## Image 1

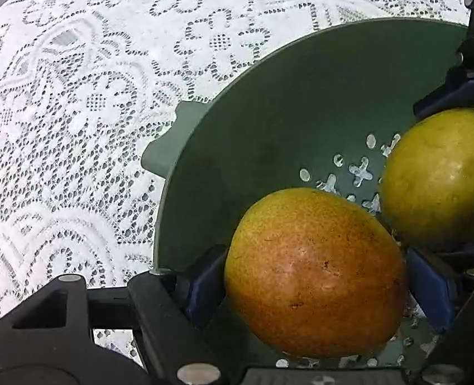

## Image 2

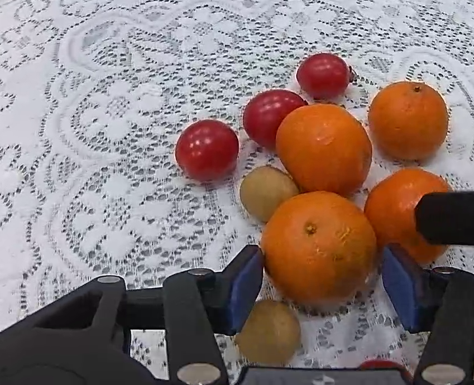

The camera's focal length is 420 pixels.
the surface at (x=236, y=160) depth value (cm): 21.0
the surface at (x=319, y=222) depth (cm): 14.4
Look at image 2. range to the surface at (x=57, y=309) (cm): 8.7
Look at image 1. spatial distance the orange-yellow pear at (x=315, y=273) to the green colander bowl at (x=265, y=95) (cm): 8.6
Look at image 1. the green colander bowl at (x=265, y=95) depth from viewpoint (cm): 17.3
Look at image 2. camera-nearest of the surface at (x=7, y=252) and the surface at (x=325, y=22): surface at (x=7, y=252)
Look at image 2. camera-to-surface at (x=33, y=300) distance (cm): 18.3
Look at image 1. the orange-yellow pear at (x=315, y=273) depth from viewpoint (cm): 11.7
